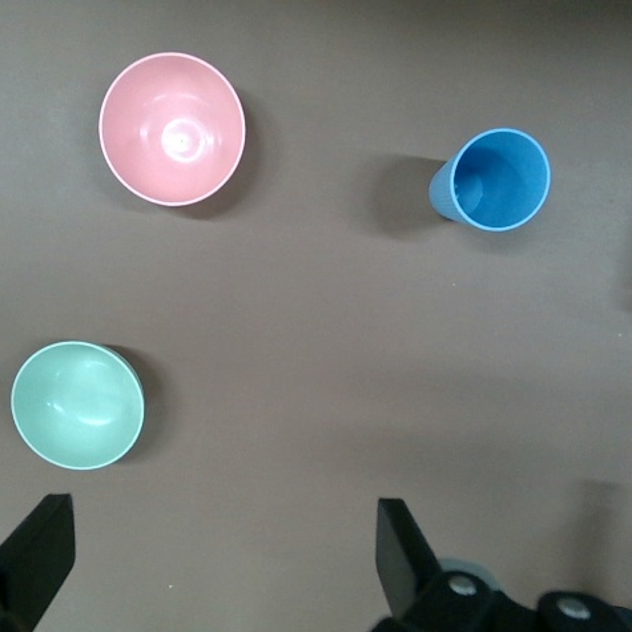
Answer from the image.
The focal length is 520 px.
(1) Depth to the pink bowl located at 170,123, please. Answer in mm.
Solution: 510
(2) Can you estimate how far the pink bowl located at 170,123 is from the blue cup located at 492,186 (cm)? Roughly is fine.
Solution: 32
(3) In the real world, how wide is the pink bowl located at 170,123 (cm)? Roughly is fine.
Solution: 13
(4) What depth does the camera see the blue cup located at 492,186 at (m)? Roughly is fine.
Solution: 0.50
